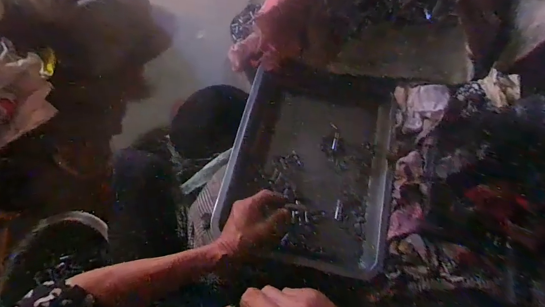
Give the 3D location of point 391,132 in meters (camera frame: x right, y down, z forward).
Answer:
(0.223, -0.040, 0.614)

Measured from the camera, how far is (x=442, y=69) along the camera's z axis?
61.7 centimetres

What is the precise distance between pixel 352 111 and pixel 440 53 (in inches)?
7.52

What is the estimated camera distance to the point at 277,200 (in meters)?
0.510

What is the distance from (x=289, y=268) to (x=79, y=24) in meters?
0.987

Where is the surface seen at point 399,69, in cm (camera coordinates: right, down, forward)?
(24.7, -16.3, 63.8)

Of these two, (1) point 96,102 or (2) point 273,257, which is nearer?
(2) point 273,257

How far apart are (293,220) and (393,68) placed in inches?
13.87

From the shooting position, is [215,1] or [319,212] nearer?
[319,212]

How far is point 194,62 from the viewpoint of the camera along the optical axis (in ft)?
4.518

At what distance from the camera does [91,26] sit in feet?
3.462

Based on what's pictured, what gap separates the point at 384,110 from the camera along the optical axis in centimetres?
63.6

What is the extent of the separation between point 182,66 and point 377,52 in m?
0.853

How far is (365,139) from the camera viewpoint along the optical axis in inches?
24.97

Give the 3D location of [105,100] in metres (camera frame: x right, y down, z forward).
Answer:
(-0.574, -0.181, 1.128)

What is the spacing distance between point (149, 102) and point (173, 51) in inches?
8.62

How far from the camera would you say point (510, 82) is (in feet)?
1.543

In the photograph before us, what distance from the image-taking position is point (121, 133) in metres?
1.169

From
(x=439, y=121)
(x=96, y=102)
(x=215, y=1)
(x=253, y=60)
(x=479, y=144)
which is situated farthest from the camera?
(x=215, y=1)

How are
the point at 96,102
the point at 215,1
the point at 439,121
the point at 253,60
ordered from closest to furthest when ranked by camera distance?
1. the point at 439,121
2. the point at 253,60
3. the point at 96,102
4. the point at 215,1

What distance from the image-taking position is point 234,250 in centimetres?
47.6

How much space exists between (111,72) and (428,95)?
3.299 ft

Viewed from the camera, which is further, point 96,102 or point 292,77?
point 96,102
